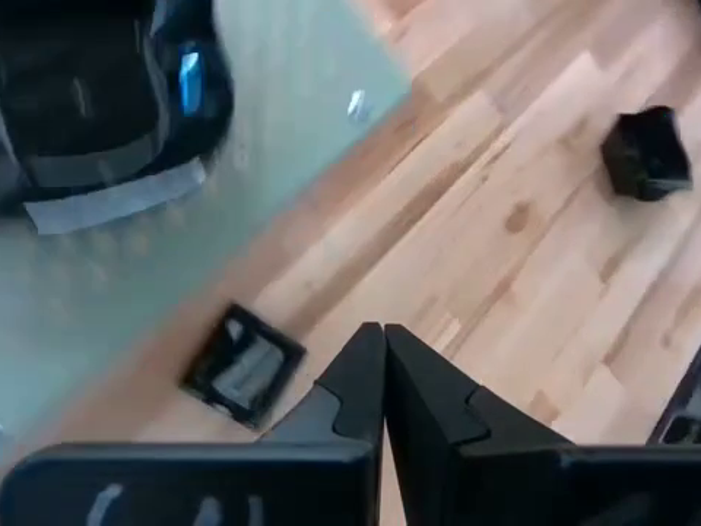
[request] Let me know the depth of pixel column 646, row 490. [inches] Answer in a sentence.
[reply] Pixel column 646, row 490 appears at a camera distance of 1.4 inches.
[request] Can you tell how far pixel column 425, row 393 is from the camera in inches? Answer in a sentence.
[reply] Looking through the camera, pixel column 425, row 393 is about 2.9 inches away.
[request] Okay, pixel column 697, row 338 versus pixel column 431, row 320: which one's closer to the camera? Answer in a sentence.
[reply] Pixel column 697, row 338 and pixel column 431, row 320 differ in depth, and the closer of them is pixel column 431, row 320.
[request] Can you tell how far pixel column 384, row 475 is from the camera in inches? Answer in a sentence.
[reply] From where the picture was taken, pixel column 384, row 475 is about 13.7 inches away.
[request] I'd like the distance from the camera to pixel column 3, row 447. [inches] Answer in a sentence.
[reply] In this image, the depth of pixel column 3, row 447 is roughly 5.3 inches.
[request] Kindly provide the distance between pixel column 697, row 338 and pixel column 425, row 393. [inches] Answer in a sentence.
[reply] A string stretched from pixel column 697, row 338 to pixel column 425, row 393 would measure 22.2 inches.
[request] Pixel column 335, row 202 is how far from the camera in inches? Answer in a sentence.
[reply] The distance between the lens and pixel column 335, row 202 is 13.9 inches.
